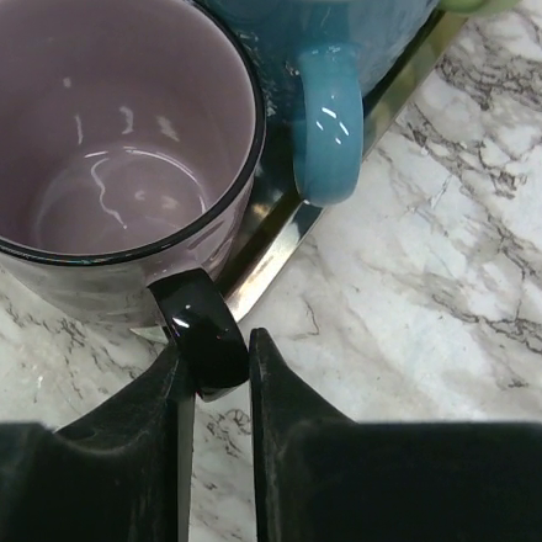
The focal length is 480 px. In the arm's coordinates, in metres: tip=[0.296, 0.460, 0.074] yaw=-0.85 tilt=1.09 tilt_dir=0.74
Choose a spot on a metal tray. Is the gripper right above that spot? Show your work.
Metal tray: pixel (277, 221)
Spot straight below the gripper: (228, 340)
Offset right in the picture ≈ 0.017 m
Offset up in the picture ≈ 0.056 m
Picture right, in the arm's axes = (cos(yaw), sin(yaw)) = (cos(-0.85), sin(-0.85)) = (0.660, -0.751)
Picture up, in the arm's axes = (-sin(yaw), cos(yaw)) = (0.751, 0.660)
Move = offset right × picture right + offset up × picture up = 0.017 × (0.660, -0.751) + 0.056 × (0.751, 0.660) = (0.053, 0.024) m
Target = tip + move = (0.296, 0.460) + (0.053, 0.024) = (0.349, 0.484) m
Length of the move = √(0.053² + 0.024²) = 0.058 m
Lined up (within 0.02 m)? 0.058 ≥ 0.02, so no
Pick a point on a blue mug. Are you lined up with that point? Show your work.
Blue mug: pixel (322, 38)
Spot straight below the gripper: (228, 340)
Offset right in the picture ≈ 0.028 m
Offset up in the picture ≈ 0.075 m
Picture right, in the arm's axes = (cos(yaw), sin(yaw)) = (cos(-0.85), sin(-0.85)) = (0.660, -0.751)
Picture up, in the arm's axes = (-sin(yaw), cos(yaw)) = (0.751, 0.660)
Move = offset right × picture right + offset up × picture up = 0.028 × (0.660, -0.751) + 0.075 × (0.751, 0.660) = (0.075, 0.028) m
Target = tip + move = (0.296, 0.460) + (0.075, 0.028) = (0.371, 0.488) m
Length of the move = √(0.075² + 0.028²) = 0.080 m
Lined up (within 0.02 m)? 0.080 ≥ 0.02, so no
